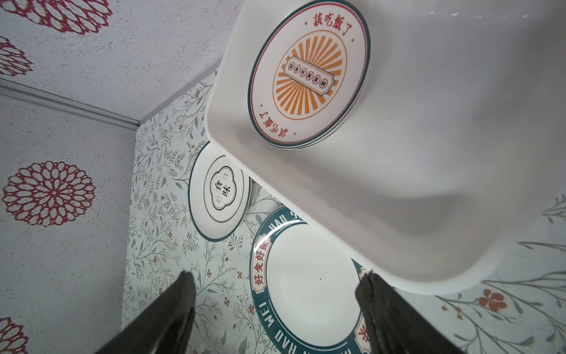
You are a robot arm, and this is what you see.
The spot at pixel 427,73 has a depth from the camera of 206 mm.
From the camera's viewpoint, the closer of the spot at pixel 228,227 and the teal-lettered plate seen at 306,288 is the teal-lettered plate seen at 306,288.
The estimated distance from the spot at pixel 228,227 to the teal-lettered plate seen at 306,288 is 163 mm.
The spot at pixel 456,342 sits 173 mm from the camera.
When the spot at pixel 138,149 and the spot at pixel 423,116 are compared by camera distance, the farther is the spot at pixel 138,149.
Along the camera's viewing axis, the spot at pixel 420,50 is 212 mm out.
Measured from the camera, the spot at pixel 357,73 is 218 mm away.
